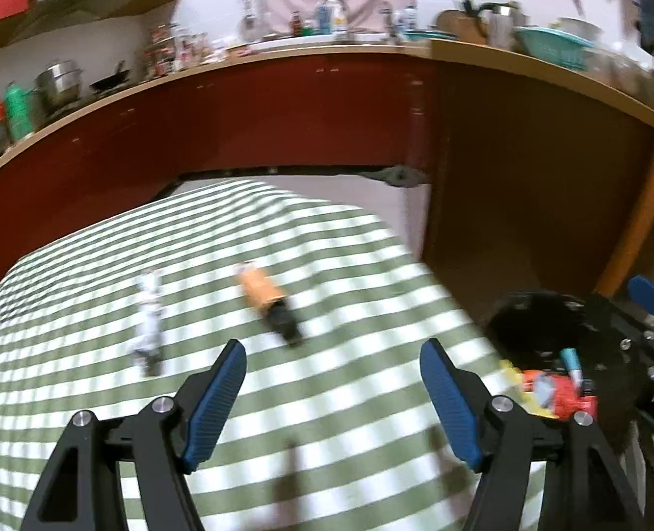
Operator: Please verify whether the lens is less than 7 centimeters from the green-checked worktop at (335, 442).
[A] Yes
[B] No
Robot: B
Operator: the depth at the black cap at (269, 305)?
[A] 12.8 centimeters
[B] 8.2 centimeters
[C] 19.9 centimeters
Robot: C
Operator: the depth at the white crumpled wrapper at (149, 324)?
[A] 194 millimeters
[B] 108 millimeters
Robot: A
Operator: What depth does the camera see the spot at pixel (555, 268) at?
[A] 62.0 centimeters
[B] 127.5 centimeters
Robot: A
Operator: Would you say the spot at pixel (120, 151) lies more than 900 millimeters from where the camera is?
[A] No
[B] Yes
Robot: B
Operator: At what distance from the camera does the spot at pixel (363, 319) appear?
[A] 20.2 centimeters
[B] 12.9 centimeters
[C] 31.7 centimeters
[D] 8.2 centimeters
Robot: A
